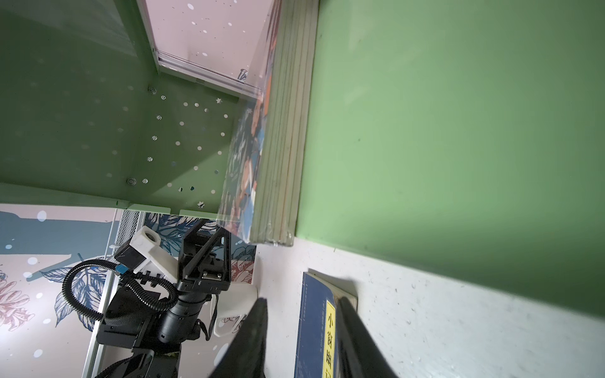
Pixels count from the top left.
how much farther the surface at (276, 364) is than the surface at (317, 358)	0.137 meters.
more distant: the surface at (198, 99) or the surface at (273, 325)	The surface at (273, 325).
the surface at (153, 311) z-depth	0.324 meters.
the surface at (356, 204) or the surface at (143, 327) farther away	The surface at (143, 327).
point-to-point distance the surface at (273, 325)–the surface at (317, 358)	0.214 meters.
Euclidean distance the surface at (198, 99) to the surface at (143, 327)	0.336 meters.
measured distance the surface at (356, 204) to the surface at (276, 364)	0.462 meters.
